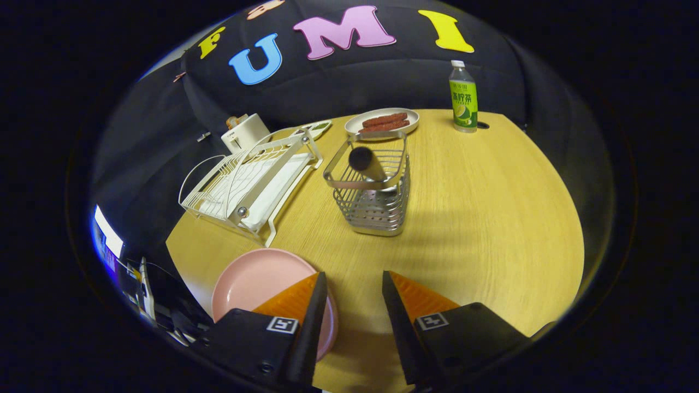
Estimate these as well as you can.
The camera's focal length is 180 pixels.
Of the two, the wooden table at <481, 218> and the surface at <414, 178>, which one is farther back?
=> surface at <414, 178>
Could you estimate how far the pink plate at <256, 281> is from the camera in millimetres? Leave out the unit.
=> 204
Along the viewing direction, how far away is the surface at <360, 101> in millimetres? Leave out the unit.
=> 582
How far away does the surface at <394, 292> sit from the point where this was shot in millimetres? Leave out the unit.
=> 107
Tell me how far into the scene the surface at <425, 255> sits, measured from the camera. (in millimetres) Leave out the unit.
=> 178
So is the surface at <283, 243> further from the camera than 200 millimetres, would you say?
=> Yes
